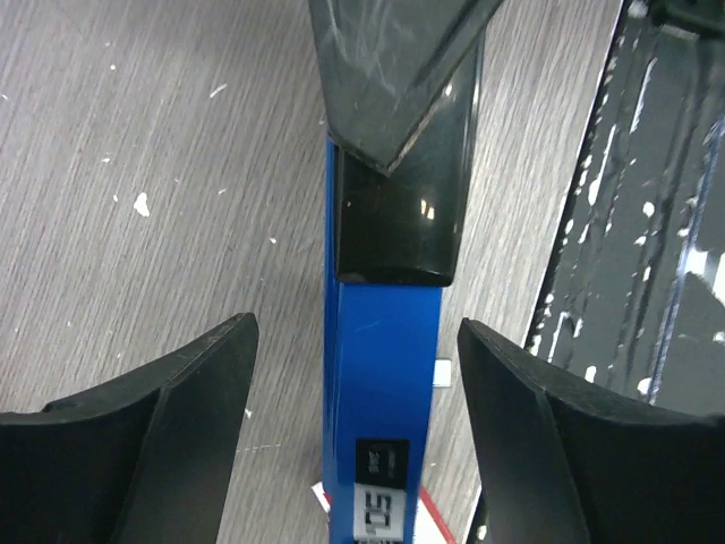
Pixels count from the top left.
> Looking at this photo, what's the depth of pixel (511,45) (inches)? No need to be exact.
9 in.
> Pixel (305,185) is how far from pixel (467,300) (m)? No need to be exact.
0.09 m.
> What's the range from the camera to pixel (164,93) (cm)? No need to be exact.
21 cm.
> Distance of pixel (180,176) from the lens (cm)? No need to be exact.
21 cm.
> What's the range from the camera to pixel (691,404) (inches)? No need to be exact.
8 in.
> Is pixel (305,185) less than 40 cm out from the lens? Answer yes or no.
Yes.
